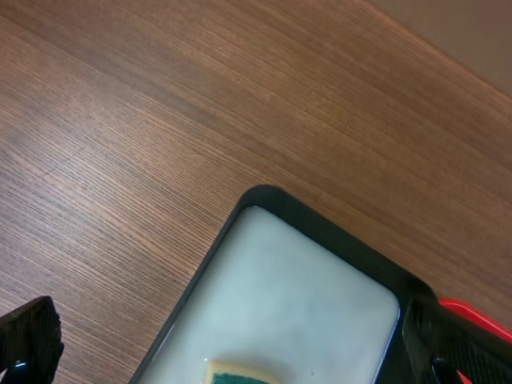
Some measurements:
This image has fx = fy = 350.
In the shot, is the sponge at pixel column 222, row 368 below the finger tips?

Yes.

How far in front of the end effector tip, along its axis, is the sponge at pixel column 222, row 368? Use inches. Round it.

Estimated 4 inches.

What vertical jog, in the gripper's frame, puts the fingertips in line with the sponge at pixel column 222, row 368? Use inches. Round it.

You'd move 6 inches down.

